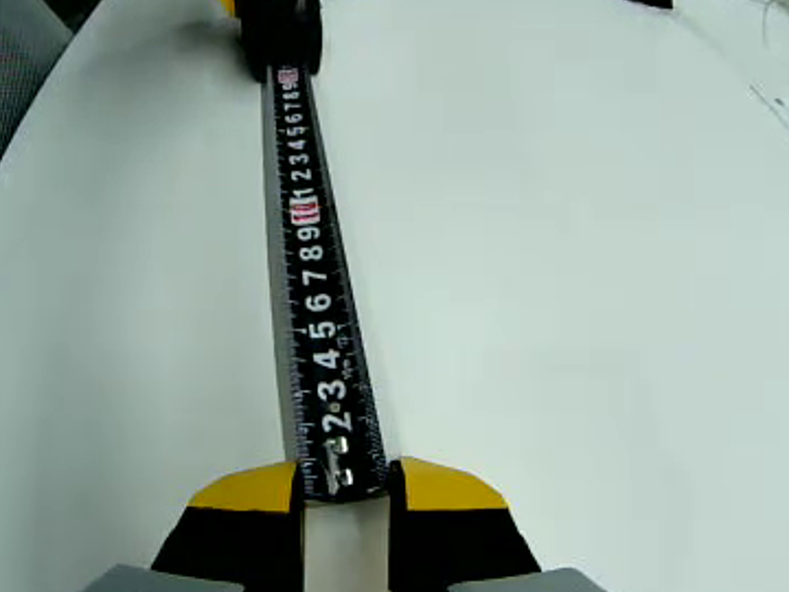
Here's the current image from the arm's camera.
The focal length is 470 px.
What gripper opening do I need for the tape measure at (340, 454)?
About 1.0 inches across.
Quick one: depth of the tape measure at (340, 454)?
That's 4.6 inches.
